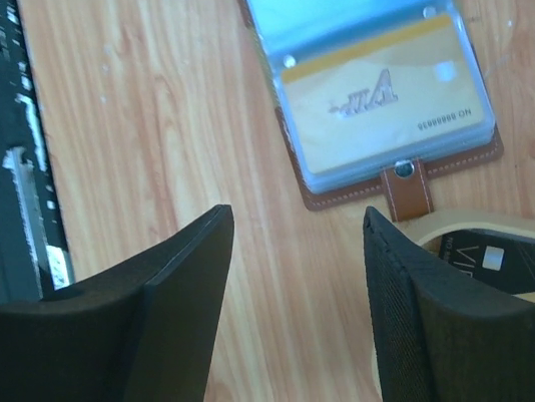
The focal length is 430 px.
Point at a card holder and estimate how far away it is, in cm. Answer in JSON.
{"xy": [307, 28], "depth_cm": 21.0}
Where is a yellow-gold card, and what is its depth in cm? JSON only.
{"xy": [387, 93], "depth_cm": 20.4}
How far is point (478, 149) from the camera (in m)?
0.21
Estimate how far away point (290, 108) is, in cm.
21.1
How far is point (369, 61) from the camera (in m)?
0.21
